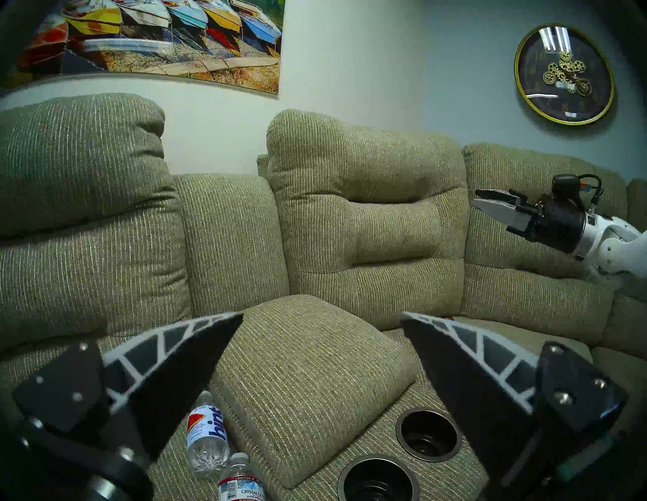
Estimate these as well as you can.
Q: Looking at this photo, is the point at (185, 435) farther from the camera than the point at (195, 468)?
A: yes
Q: At what distance from the camera does the point at (313, 246) appear? Roughly is fine.
A: about 27 in
Q: Compute the depth difference, the point at (117, 257) minus the point at (150, 353). Roughly is fine.
A: about 13 in
Q: Guess how far the point at (302, 196) is from the lens. Roughly is fine.
A: about 27 in
Q: Work out how far the point at (150, 353) is from the point at (313, 246). Roughly is fine.
A: about 25 in
